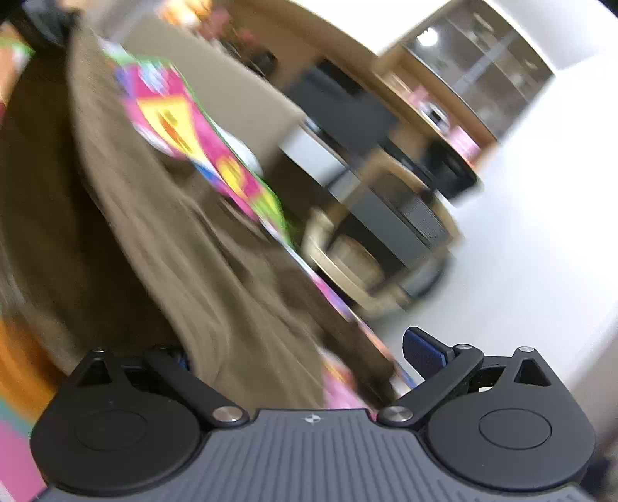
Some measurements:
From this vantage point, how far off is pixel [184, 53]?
Around 1.182 m
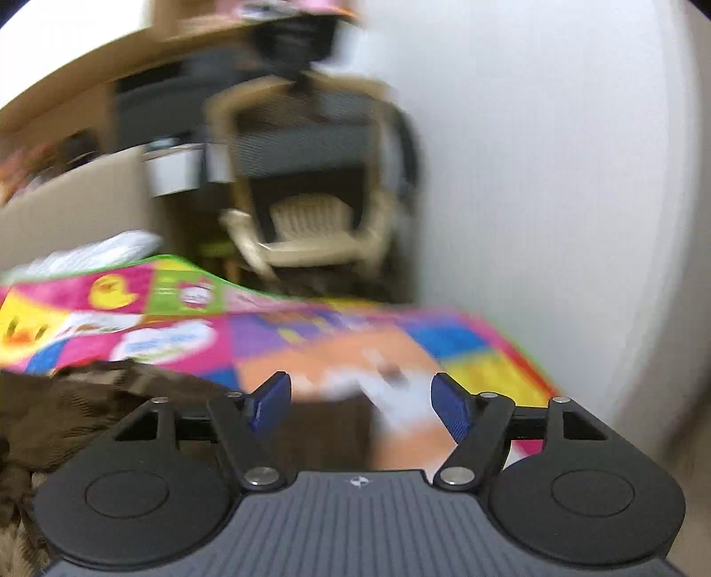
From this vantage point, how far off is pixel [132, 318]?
Around 0.574 m
